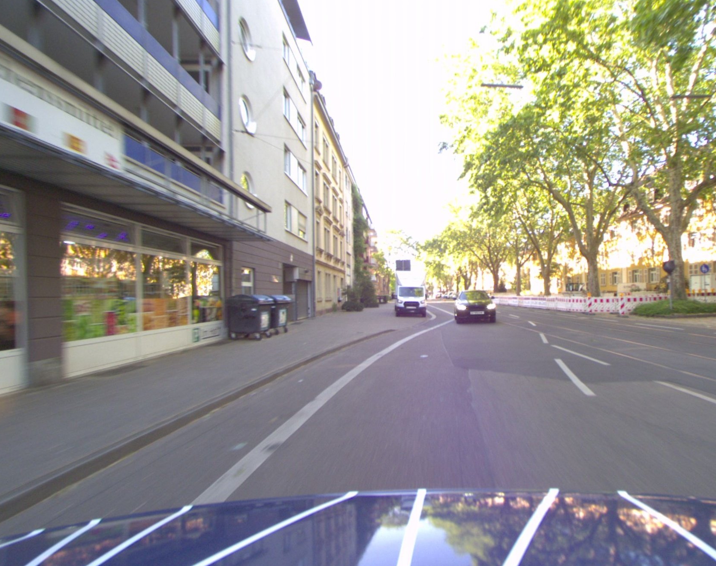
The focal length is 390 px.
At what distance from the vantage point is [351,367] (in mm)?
9099

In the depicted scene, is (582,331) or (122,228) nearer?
(122,228)

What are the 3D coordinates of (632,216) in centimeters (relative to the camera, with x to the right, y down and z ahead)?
(3209, -775, 4102)

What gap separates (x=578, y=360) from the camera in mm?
8296

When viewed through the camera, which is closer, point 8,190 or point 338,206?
point 8,190

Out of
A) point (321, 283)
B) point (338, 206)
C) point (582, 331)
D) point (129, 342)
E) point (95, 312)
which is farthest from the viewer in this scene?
point (338, 206)

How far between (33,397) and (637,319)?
80.8 ft

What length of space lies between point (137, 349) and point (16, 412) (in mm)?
3187

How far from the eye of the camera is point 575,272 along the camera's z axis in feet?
186

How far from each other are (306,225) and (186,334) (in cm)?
1365

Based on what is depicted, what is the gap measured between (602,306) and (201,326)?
945 inches

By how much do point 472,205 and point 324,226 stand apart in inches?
875

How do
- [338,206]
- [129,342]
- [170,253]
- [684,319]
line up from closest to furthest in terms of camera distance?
[129,342]
[170,253]
[684,319]
[338,206]

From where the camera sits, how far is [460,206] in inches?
2166

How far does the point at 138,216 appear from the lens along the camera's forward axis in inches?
343

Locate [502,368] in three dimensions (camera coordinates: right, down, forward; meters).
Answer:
(3.15, 1.85, 7.98)

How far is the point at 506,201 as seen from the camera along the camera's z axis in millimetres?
33098

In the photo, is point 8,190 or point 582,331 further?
point 582,331

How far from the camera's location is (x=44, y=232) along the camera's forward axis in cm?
702

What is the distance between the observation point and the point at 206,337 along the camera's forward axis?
12062mm

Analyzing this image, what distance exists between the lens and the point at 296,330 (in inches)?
685

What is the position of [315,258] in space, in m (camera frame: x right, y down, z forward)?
(-2.40, -1.52, 25.19)

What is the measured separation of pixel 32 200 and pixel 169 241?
153 inches
